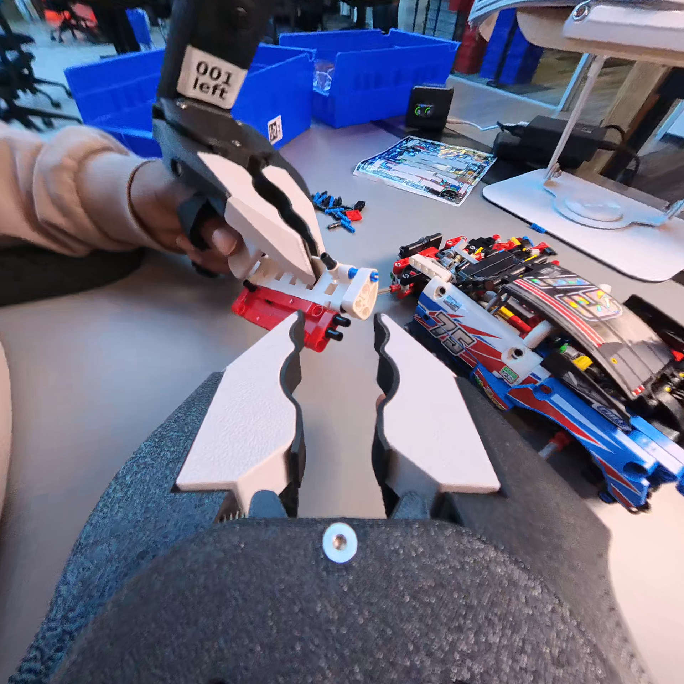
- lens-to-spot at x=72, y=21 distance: 383.8 centimeters
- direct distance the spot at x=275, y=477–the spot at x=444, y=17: 597.2 centimeters
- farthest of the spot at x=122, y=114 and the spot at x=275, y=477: the spot at x=122, y=114
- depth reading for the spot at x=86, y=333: 23.4 centimeters
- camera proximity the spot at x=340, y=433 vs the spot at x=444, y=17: the spot at x=340, y=433
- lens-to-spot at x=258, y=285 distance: 18.7 centimeters
